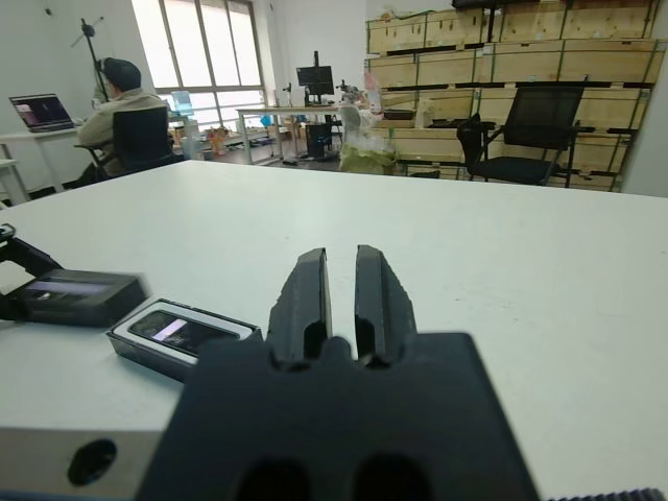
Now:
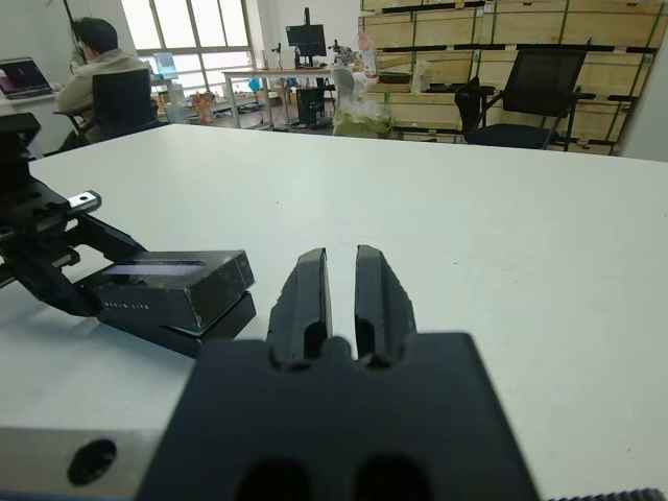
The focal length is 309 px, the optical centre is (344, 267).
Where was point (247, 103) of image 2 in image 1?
[259, 138]
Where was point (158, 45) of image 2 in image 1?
[176, 84]
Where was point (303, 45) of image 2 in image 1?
[312, 85]
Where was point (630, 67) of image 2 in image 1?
[628, 101]
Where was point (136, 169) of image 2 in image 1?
[152, 203]
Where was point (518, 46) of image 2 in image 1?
[517, 84]
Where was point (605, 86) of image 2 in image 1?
[604, 119]
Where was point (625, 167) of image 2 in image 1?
[625, 203]
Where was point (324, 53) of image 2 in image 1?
[331, 92]
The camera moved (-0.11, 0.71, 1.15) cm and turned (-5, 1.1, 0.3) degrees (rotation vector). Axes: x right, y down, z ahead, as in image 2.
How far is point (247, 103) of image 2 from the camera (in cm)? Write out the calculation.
In image 1: (259, 138)
Lens distortion: small
With the camera's turn undone = (259, 138) rotated by (5, -1.1, -0.3) degrees = (248, 105)
Shift in y = 105 - 103 = 2 px, too small to triangulate
Estimated depth ≈ 398.9 cm
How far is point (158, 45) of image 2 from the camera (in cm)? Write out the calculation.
In image 1: (176, 84)
Lens distortion: small
With the camera's turn undone = (176, 84) rotated by (5, -1.1, -0.3) degrees = (157, 44)
Shift in x = 157 - 158 = -1 px, too small to triangulate
Estimated depth ≈ 339.4 cm
